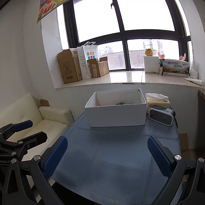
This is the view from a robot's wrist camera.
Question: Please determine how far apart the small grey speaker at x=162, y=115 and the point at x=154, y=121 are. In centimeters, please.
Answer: 6 centimeters

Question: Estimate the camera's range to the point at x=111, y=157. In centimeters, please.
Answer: 32 centimeters

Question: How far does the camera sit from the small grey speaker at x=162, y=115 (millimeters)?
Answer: 393 millimeters

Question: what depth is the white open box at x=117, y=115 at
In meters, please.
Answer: 0.44 meters

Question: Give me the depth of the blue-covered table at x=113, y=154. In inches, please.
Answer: 13 inches

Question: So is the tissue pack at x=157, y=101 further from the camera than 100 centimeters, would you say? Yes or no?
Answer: no

